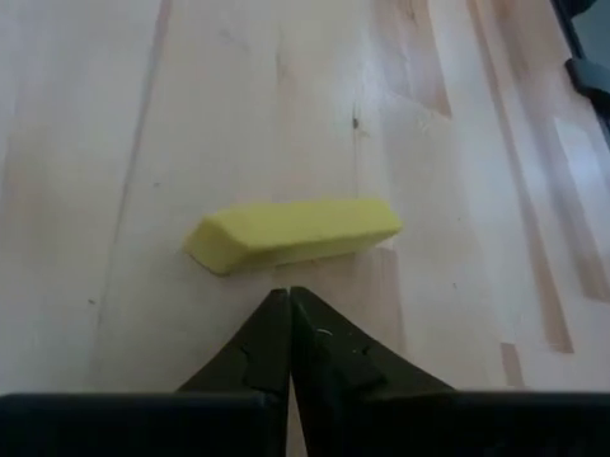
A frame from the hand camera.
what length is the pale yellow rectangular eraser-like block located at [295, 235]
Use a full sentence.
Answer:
The estimate for the length of the pale yellow rectangular eraser-like block located at [295, 235] is 0.065 meters.
